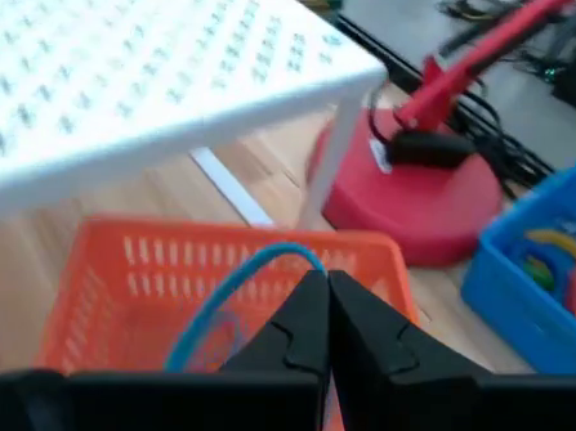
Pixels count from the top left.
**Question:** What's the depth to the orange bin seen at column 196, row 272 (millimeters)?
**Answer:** 217

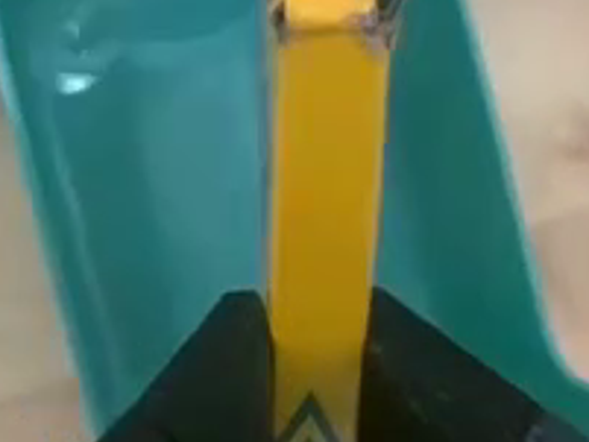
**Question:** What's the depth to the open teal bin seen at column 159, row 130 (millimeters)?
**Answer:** 215

